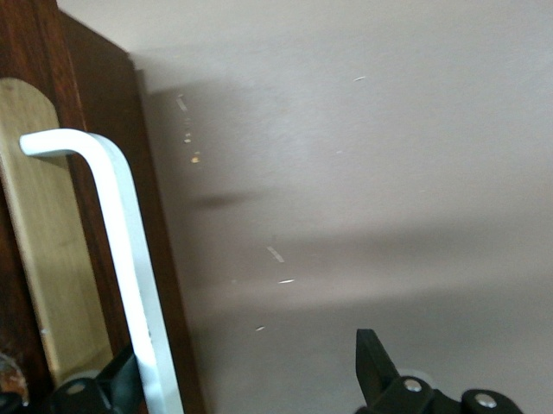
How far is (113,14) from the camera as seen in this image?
0.871ft

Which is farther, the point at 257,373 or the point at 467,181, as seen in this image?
the point at 257,373

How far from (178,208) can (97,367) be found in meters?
0.153

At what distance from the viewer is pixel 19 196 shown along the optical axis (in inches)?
4.82

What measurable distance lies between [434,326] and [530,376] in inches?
3.19

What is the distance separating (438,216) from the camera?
25.2 cm

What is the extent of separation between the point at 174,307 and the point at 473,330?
0.234 meters

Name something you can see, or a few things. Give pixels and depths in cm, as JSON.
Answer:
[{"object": "handle", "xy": [122, 260], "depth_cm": 12.4}]

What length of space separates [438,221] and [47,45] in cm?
26.2

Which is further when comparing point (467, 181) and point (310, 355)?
point (310, 355)

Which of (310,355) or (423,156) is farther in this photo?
(310,355)

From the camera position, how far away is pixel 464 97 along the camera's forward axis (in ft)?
0.784

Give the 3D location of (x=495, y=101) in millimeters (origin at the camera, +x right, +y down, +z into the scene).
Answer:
(154, -78, 236)

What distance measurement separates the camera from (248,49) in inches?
10.05

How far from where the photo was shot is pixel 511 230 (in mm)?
246

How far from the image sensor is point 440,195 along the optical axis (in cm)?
25.0

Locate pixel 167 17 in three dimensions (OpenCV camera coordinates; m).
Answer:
(-0.088, -0.152, 0.260)

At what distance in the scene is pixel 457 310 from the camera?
0.848 ft
